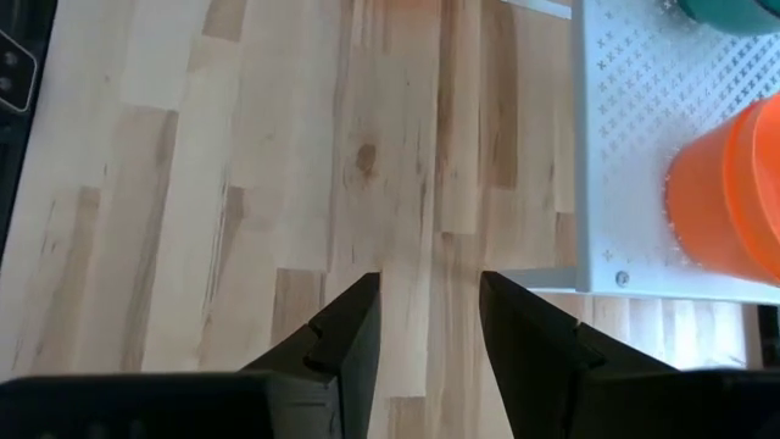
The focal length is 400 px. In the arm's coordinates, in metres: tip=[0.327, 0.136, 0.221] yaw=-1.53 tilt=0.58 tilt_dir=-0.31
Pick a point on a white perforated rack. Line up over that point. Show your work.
White perforated rack: pixel (670, 74)
Going straight down, the gripper lands at: (347, 292)
Error right in the image ~ 0.216 m
Error up in the image ~ 0.154 m
Image right, in the arm's axes = (cos(yaw), sin(yaw)) = (cos(-1.53), sin(-1.53)) = (0.041, -0.999)
Image up, in the arm's axes = (-sin(yaw), cos(yaw)) = (0.999, 0.041)
Move = error right * image right + error up * image up = 0.216 * (0.041, -0.999) + 0.154 * (0.999, 0.041) = (0.163, -0.209) m
New position = tip + move = (0.327, 0.136) + (0.163, -0.209) = (0.490, -0.073) m
Length of the move = sqrt(0.163**2 + (-0.209)**2) = 0.265 m
Lined up before the move (within 0.02 m)? 0.265 >= 0.02, so no
